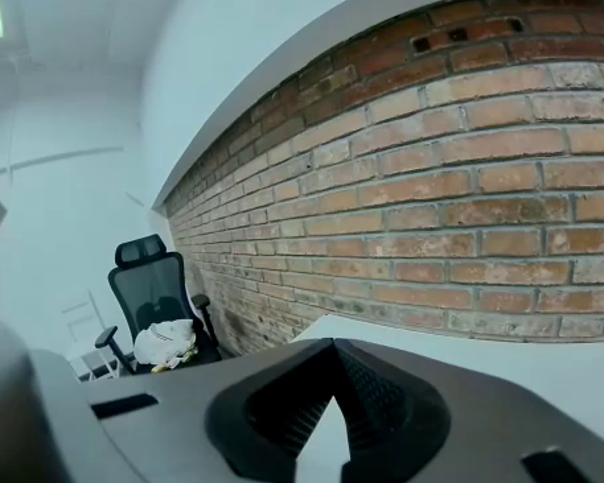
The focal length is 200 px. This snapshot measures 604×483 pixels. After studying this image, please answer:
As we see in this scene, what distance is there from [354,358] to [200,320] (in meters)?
1.49

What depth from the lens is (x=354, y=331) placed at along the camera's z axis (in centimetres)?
48.2

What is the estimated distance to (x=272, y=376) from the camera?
69 millimetres

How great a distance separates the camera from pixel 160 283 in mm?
1245

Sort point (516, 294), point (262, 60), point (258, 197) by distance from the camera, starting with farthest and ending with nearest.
1. point (258, 197)
2. point (262, 60)
3. point (516, 294)

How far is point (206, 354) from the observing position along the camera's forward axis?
3.375 feet

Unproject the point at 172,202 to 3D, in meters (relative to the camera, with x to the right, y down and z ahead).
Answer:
(-1.134, -0.331, 1.633)

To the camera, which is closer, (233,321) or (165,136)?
(165,136)

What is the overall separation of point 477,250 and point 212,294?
4.982 feet

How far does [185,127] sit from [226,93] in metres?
0.38

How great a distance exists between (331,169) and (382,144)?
0.14m

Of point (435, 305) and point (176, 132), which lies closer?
point (435, 305)

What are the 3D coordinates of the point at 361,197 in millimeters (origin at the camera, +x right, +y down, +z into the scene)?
(132, -100, 431)

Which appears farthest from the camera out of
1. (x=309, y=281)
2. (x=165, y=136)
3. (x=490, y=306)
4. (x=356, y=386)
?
(x=165, y=136)

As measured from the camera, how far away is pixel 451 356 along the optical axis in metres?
0.30

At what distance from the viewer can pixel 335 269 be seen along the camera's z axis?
0.54 meters

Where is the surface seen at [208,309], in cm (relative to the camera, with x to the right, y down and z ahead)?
(-79.4, 56.1, 160.6)

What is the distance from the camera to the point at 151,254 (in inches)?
49.46

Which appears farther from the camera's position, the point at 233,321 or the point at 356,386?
the point at 233,321

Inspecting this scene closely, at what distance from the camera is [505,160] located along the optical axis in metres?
0.22

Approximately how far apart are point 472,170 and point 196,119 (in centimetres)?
84.2

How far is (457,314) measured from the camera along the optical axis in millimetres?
331

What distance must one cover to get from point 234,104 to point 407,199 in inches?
21.80
